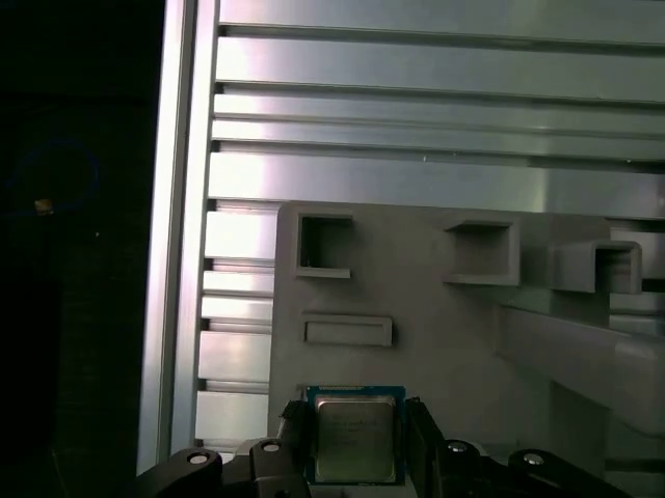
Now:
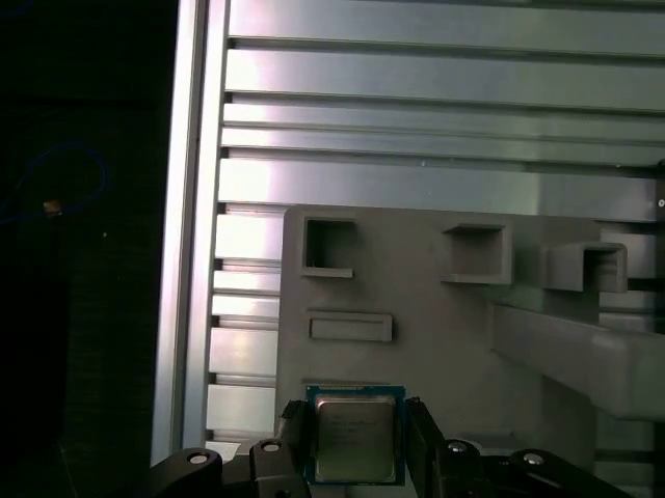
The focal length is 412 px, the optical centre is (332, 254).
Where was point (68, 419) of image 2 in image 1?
[59, 422]
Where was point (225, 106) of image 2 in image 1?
[216, 97]
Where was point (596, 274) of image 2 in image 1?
[607, 274]
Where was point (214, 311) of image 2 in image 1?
[204, 314]
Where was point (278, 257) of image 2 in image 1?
[272, 257]
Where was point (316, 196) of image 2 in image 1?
[311, 192]
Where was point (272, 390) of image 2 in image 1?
[265, 397]
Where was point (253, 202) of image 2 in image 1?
[245, 199]
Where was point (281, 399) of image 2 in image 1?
[274, 406]
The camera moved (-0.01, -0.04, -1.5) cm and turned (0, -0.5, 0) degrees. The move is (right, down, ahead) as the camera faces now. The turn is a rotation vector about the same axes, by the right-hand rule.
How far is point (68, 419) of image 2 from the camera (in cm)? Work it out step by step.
Same point in image 1: (59, 422)
Lens distortion: small
With the camera's turn undone = (59, 422) rotated by (0, 0.5, 0) degrees = (64, 421)
Shift in x = 64 - 68 = -4 px, too small to triangulate
Depth by eye ~ 113.1 cm
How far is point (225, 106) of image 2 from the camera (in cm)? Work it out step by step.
Same point in image 1: (216, 97)
Lens distortion: small
With the camera's turn undone = (216, 97) rotated by (0, 0.5, 0) degrees = (220, 97)
Shift in y = 97 - 106 = -9 px, too small to triangulate
Depth by eye ~ 29.3 cm
